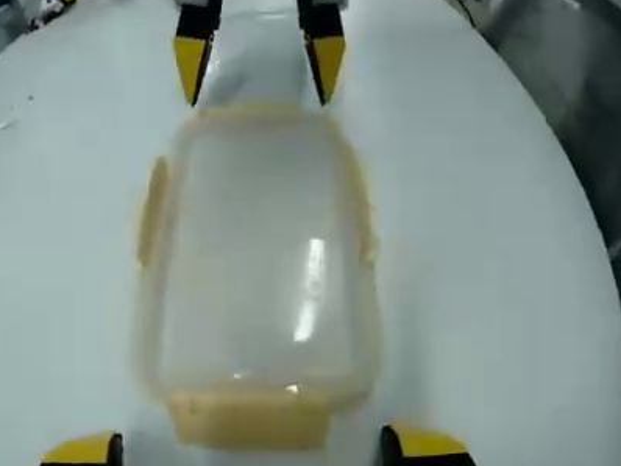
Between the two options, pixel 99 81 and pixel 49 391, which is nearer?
pixel 49 391

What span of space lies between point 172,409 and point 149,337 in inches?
1.43

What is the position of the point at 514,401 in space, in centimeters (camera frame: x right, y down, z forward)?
(10.4, 7.5, 12.4)

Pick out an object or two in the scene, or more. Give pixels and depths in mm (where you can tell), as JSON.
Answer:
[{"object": "end latch", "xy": [247, 420], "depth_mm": 118}, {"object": "clear plastic food container", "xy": [255, 273]}]

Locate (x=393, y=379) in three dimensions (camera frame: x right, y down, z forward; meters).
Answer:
(0.038, 0.061, 0.130)

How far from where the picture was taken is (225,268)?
155 mm

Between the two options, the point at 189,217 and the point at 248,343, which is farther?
the point at 189,217

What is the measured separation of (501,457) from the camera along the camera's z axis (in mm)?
109

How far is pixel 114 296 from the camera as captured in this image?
14.5 cm

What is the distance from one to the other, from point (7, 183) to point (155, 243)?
19.3 cm

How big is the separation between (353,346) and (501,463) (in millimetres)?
97

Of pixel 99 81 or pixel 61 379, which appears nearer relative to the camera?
pixel 61 379

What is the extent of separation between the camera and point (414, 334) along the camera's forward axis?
0.142 metres

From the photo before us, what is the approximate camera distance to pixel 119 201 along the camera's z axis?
180mm

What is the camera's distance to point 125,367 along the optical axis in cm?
12.6

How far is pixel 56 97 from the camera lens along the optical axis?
0.272 metres

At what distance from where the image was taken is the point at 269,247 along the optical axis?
16.3cm

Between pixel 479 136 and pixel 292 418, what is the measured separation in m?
0.230
